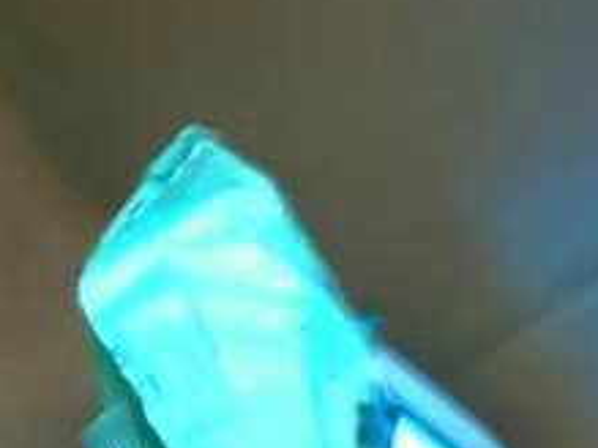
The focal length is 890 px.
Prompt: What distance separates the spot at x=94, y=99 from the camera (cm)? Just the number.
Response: 30.9

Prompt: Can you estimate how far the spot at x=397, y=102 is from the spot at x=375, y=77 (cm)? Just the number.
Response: 0.9

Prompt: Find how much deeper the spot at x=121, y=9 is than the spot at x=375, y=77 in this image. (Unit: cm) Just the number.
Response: 5.3

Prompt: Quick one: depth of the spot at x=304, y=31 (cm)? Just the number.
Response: 25.0

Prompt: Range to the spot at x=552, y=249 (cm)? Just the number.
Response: 22.2

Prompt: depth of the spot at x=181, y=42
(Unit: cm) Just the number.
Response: 27.9

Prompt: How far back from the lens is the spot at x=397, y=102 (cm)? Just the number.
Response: 23.7

